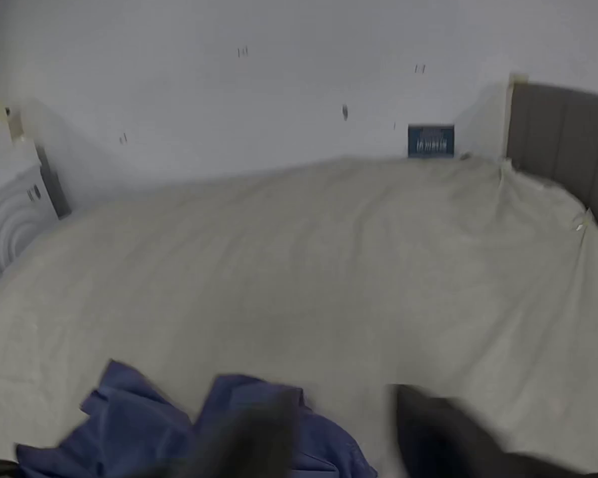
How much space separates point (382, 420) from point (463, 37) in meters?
1.121

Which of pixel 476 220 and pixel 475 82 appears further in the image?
pixel 475 82

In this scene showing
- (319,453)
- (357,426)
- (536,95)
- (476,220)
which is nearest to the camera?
(319,453)

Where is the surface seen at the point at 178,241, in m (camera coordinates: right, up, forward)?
(-0.278, 0.000, 0.631)

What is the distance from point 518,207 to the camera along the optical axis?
0.481 m

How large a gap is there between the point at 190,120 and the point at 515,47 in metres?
1.265

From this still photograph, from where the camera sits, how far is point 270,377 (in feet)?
0.974

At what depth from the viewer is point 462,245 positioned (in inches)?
16.62

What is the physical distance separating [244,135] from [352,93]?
427mm

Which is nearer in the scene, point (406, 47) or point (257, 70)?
point (406, 47)

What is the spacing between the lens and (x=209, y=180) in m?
1.074

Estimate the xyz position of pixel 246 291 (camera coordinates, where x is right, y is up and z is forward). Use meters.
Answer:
(-0.082, -0.080, 0.435)

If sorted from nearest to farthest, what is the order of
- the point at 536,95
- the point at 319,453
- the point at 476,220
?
the point at 319,453, the point at 476,220, the point at 536,95

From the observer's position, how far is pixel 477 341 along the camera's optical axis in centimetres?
26.7

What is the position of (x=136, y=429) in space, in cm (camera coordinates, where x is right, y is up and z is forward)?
(-18.2, -19.1, 22.9)

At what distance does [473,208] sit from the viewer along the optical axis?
51.6cm

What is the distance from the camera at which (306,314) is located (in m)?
0.370

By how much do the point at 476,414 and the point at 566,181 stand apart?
627 millimetres

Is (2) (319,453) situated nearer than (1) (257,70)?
Yes

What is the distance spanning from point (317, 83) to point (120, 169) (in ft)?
3.235

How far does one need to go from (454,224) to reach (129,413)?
0.577 meters

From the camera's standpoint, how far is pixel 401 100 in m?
0.890

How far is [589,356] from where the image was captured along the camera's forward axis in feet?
0.624
